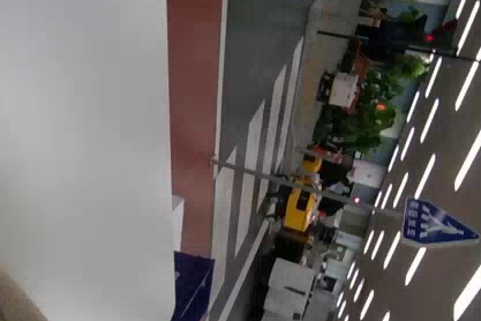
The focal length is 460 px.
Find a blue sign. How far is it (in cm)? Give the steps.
Location: (430, 228)
Endpoints: (404, 220), (477, 235)
Size in the image = √((477 - 404)² + (235 - 220)²) = 75 px
True size ≈ 49.6 cm
Depth = focal length × true size / size in the image = 460 × 49.6 / 75 = 304.2 cm
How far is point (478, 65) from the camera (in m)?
6.719
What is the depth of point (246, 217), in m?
6.039
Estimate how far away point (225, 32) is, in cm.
337.9
